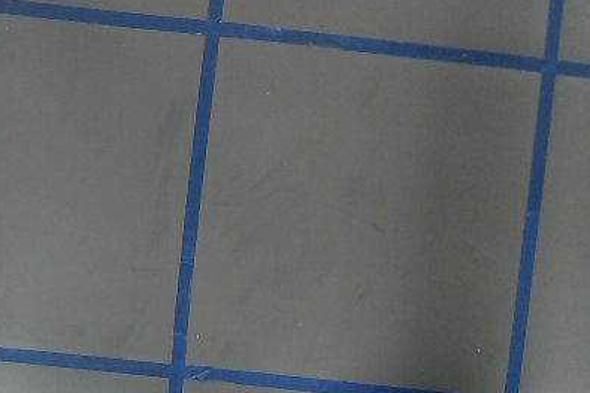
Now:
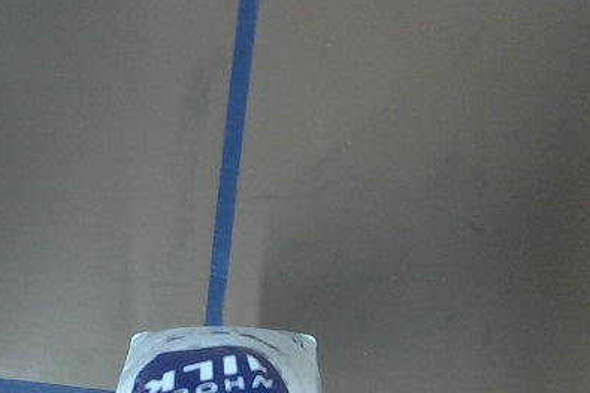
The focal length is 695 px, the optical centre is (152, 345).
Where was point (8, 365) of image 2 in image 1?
[13, 336]
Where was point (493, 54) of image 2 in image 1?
[385, 103]
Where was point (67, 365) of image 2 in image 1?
[63, 336]
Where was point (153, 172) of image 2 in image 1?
[135, 182]
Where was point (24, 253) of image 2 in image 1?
[30, 244]
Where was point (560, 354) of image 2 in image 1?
[443, 324]
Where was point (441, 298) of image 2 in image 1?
[354, 281]
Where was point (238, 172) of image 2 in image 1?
[201, 184]
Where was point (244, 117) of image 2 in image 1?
[205, 142]
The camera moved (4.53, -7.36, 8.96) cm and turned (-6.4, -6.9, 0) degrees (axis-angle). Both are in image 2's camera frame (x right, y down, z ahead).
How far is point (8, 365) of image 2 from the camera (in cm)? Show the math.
In image 1: (13, 336)
Lens distortion: small
With the camera's turn undone = (13, 336) rotated by (6.4, 6.9, 0) degrees = (98, 259)
Disparity in y = 259 - 365 = -106 px
Pixels from centre = 259 - 345 = -86 px
Depth = (focal length * move down - pixels from centre * move ahead) / disparity = (695 * (-7.36) - (-86) * 8.96) / (-106) = (-5115.2 - (-770.56)) / (-106) = -4344.64 / (-106) = 41.0 cm
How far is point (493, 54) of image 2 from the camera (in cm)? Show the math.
In image 1: (385, 103)
Lens distortion: small
With the camera's turn undone = (385, 103) rotated by (6.4, 6.9, 0) degrees = (497, -3)
Disparity in y = -3 - 54 = -57 px
Pixels from centre = -3 - 345 = -348 px
Depth = (focal length * move down - pixels from centre * move ahead) / disparity = (695 * (-7.36) - (-348) * 8.96) / (-57) = (-5115.2 - (-3118.08)) / (-57) = -1997.12 / (-57) = 35.0 cm
